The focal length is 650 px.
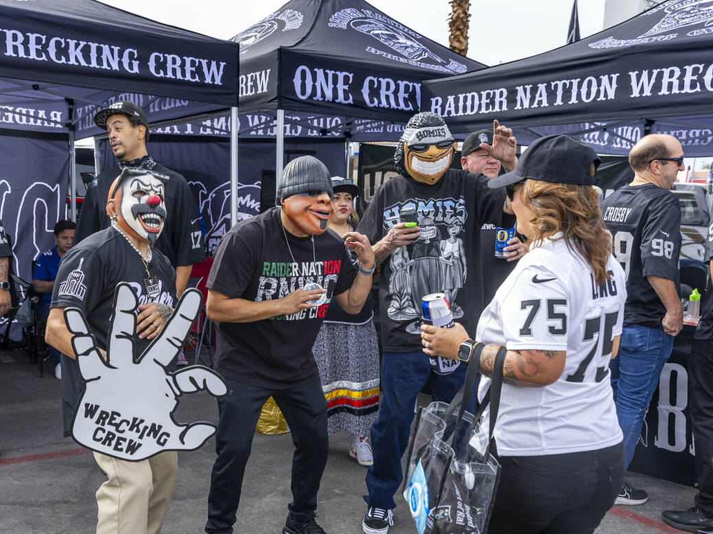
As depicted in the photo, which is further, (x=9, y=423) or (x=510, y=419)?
(x=9, y=423)

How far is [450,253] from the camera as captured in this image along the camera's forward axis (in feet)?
10.6

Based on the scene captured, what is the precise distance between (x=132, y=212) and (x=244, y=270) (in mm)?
503

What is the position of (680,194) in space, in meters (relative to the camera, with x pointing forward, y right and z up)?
(10.50, 5.34, 1.19)

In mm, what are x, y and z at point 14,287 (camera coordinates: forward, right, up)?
(6920, -3607, -215)

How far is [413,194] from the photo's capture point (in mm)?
3267

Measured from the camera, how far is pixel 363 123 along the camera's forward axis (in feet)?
25.7

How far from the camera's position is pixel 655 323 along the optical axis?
3514 millimetres

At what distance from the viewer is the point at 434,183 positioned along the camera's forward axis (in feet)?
10.8

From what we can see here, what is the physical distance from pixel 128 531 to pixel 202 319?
4.88 metres

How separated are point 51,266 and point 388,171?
149 inches

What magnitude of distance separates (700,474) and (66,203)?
280 inches

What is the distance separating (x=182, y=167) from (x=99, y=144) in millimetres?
1064

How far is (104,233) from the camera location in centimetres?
259

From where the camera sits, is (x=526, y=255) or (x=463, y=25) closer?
(x=526, y=255)

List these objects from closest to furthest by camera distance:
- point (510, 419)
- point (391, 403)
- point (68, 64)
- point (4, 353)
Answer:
point (510, 419), point (391, 403), point (68, 64), point (4, 353)

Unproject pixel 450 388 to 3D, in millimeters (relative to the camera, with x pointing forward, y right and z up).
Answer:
(3291, 479, -619)

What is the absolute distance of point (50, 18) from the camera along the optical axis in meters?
3.97

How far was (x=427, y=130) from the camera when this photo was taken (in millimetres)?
3204

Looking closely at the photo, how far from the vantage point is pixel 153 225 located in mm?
2616

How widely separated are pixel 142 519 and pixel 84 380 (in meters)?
0.56

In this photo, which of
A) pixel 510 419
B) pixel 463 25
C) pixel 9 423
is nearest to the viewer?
pixel 510 419

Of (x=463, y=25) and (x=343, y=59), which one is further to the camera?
(x=463, y=25)
